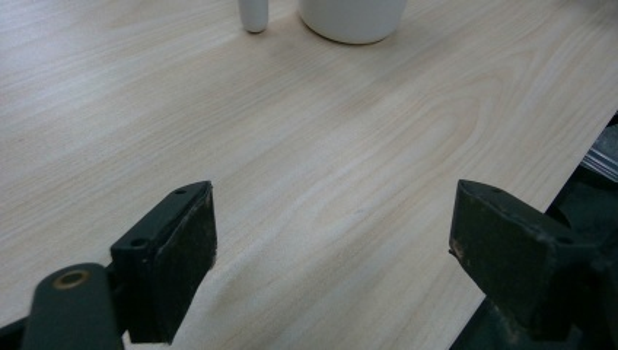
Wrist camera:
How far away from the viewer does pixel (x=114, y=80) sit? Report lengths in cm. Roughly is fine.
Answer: Approximately 17 cm.
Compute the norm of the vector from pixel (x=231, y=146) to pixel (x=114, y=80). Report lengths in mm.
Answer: 77 mm or so.
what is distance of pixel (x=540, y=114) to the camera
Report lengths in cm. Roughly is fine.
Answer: I'd say 19 cm.
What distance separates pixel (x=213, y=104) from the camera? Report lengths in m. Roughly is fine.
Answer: About 0.17 m from the camera.
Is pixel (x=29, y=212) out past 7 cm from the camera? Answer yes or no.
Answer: Yes.
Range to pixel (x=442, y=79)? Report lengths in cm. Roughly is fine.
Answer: 20 cm, roughly.
